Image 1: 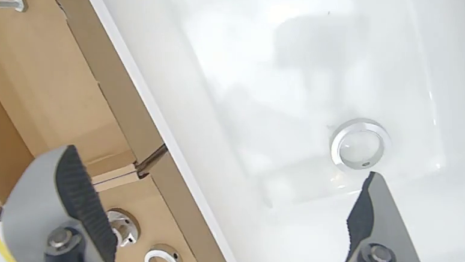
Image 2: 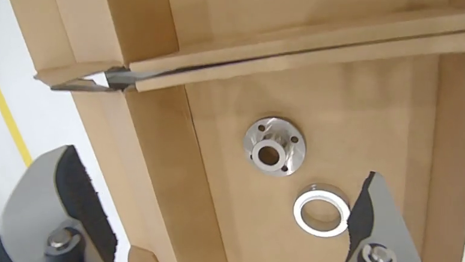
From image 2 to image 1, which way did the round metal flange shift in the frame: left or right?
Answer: Right
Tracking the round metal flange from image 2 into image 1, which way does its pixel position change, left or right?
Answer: Right
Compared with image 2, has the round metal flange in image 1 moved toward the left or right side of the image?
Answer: Right
